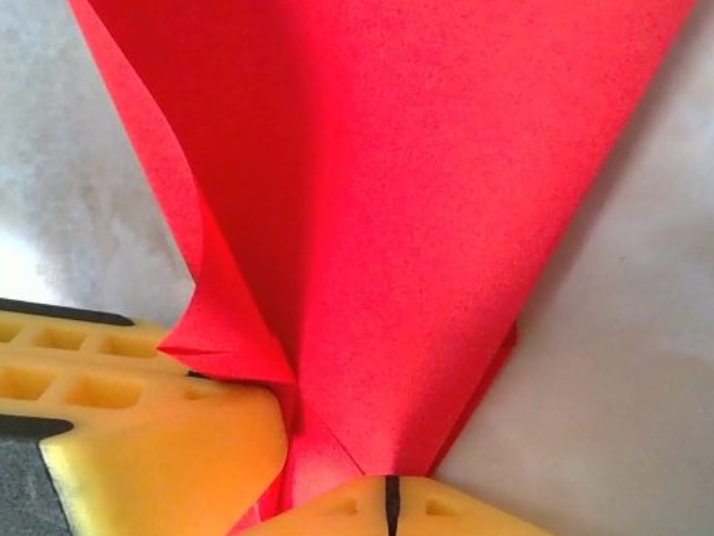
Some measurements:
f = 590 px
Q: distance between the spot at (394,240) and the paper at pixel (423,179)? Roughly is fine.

10mm.

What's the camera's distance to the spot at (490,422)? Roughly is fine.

83mm.

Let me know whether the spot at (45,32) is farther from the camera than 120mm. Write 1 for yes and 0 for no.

1

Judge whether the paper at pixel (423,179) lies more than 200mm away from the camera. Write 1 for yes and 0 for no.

0

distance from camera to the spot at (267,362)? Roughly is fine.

104mm.

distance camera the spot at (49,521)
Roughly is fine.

79mm.

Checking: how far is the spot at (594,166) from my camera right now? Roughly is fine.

66mm.

